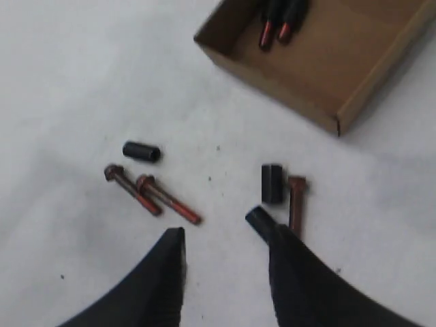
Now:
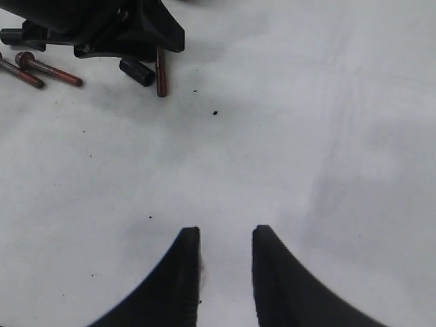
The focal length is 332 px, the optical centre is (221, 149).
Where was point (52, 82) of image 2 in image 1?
[169, 210]
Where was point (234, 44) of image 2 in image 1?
[398, 213]
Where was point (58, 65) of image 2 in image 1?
[177, 191]
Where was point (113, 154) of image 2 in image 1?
[226, 323]
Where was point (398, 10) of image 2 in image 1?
out of view
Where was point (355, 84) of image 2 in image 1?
out of view
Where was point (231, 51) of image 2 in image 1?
[392, 222]
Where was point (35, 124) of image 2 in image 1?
hidden
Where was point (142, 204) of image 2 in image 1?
out of view
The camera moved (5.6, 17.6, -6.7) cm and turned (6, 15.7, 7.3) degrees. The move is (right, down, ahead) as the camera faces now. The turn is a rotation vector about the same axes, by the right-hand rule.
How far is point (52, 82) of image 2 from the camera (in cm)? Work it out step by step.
Same point in image 1: (169, 210)
Lens distortion: small
With the camera's turn undone = (169, 210) rotated by (-6, -15.7, -7.3) degrees = (78, 267)
Shift in y = 267 - 82 = 185 px
Pixels from centre = 267 - 149 = 118 px
Depth = (focal length * move down - pixels from centre * move ahead) / shift = (332 * 17.6 - 118 * (-6.7)) / 185 = (5843.2 - (-790.6)) / 185 = 6633.8 / 185 = 35.9 cm
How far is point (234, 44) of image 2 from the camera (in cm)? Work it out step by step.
Same point in image 1: (398, 213)
Lens distortion: small
With the camera's turn undone = (398, 213) rotated by (-6, -15.7, -7.3) degrees = (304, 226)
Shift in y = 226 - 44 = 182 px
Pixels from centre = 226 - 149 = 77 px
Depth = (focal length * move down - pixels from centre * move ahead) / shift = (332 * 17.6 - 77 * (-6.7)) / 182 = (5843.2 - (-515.9)) / 182 = 6359.1 / 182 = 34.9 cm
